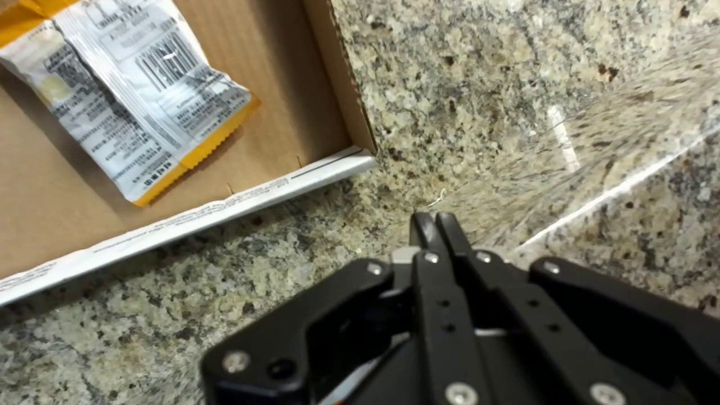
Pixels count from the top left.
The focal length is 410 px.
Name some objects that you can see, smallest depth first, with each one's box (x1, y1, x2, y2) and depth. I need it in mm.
1. white and orange snack packet: [0, 0, 259, 206], 208 mm
2. brown cardboard box: [0, 0, 375, 279], 230 mm

